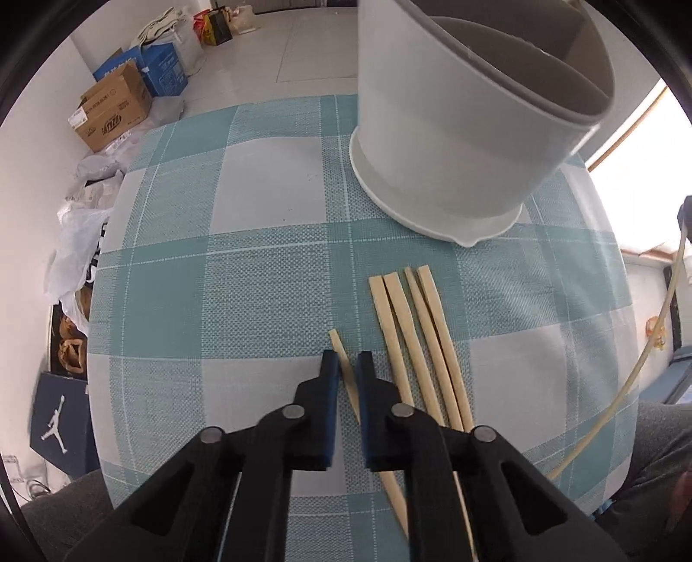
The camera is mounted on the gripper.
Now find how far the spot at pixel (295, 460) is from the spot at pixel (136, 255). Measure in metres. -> A straight line from the spot at pixel (136, 255) to the spot at pixel (295, 460) would be 0.156 m long.
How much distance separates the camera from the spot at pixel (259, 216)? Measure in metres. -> The camera sees the spot at pixel (259, 216) at a depth of 0.141 m.
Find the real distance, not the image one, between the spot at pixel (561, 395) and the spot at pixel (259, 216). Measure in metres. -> From the spot at pixel (561, 395) to the spot at pixel (259, 216) it is 0.214 m.
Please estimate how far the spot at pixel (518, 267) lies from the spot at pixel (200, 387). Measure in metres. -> distance from the spot at pixel (518, 267) to the spot at pixel (200, 387) is roughly 0.193 m
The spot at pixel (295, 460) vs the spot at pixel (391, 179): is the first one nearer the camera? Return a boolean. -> True
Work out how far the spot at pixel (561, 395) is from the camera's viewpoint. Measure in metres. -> Looking through the camera, the spot at pixel (561, 395) is about 0.117 m away.
